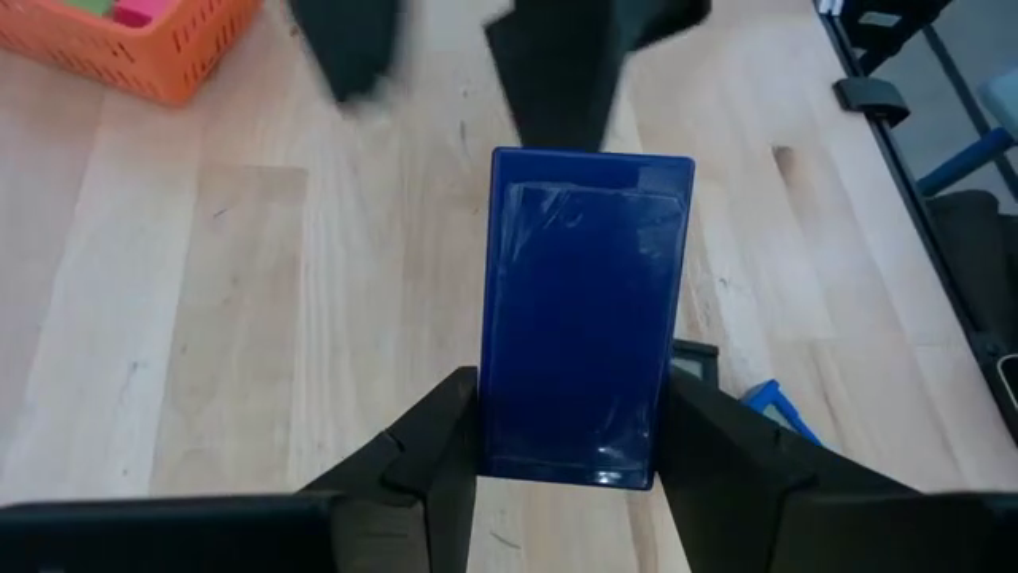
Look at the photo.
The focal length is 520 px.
Edge to edge, the blue flat rectangle spans 3.2 centimetres.
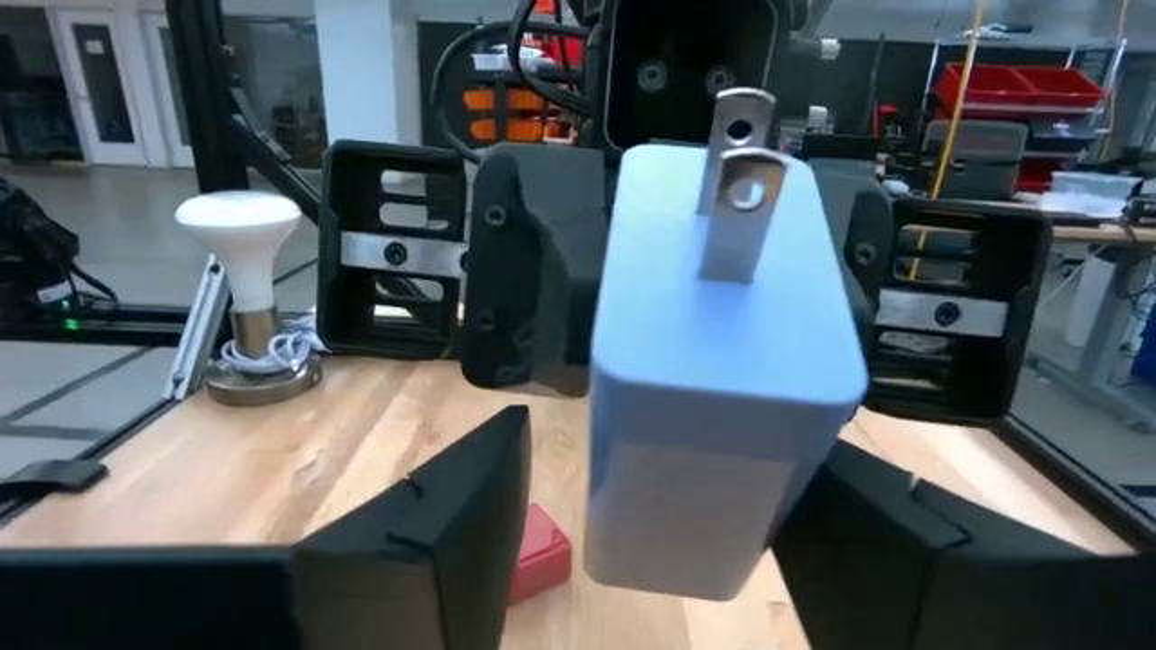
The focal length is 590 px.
Edge to edge, the cube spans 3.0 centimetres.
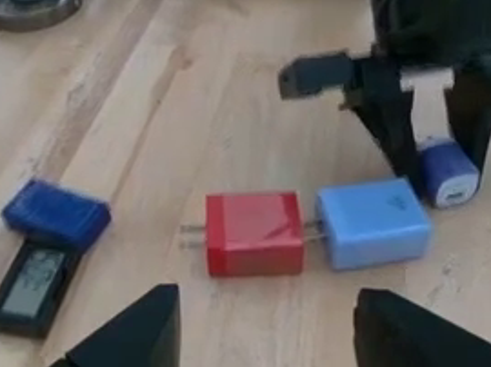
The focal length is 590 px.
Edge to edge, the red block at (x=255, y=233) spans 5.6 centimetres.
